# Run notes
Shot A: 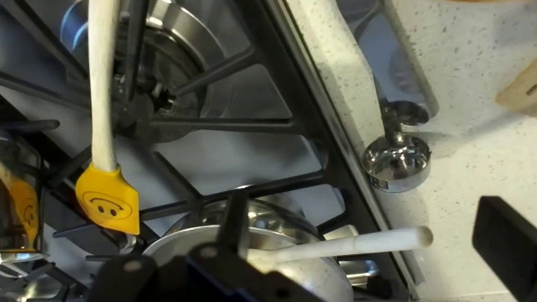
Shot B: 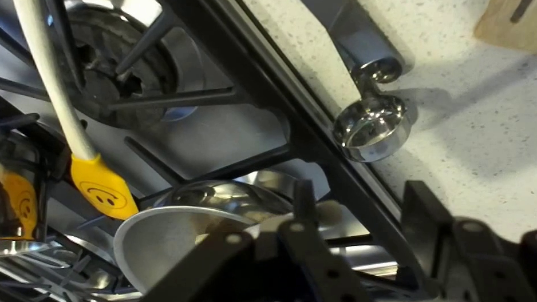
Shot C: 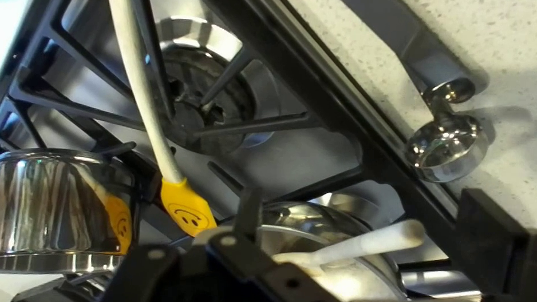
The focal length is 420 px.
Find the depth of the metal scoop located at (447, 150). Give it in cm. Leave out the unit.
29.1
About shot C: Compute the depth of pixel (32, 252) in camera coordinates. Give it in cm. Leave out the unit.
40.2
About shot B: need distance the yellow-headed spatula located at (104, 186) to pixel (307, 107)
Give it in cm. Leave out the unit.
22.4
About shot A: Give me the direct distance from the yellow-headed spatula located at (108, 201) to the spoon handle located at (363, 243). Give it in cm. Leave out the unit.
26.1
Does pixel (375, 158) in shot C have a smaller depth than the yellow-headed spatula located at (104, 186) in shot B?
yes
